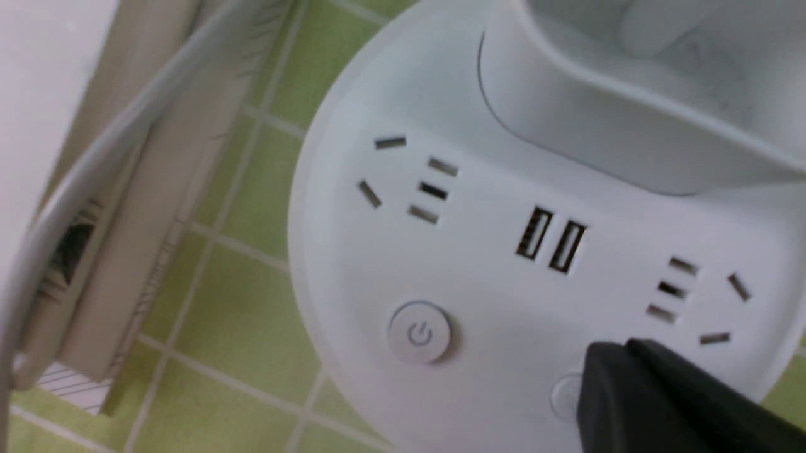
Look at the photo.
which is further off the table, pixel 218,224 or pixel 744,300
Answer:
pixel 744,300
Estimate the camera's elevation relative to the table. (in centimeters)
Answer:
17.2 centimeters
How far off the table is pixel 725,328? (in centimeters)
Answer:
3.1 centimeters
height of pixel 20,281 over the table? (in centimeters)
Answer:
3.7 centimeters
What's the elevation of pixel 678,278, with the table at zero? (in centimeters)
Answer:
3.1 centimeters
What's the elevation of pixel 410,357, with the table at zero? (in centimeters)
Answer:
3.2 centimeters
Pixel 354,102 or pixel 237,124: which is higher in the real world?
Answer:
pixel 354,102
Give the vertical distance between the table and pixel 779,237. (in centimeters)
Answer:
3.1 centimeters
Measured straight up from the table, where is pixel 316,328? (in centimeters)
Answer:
2.7 centimeters
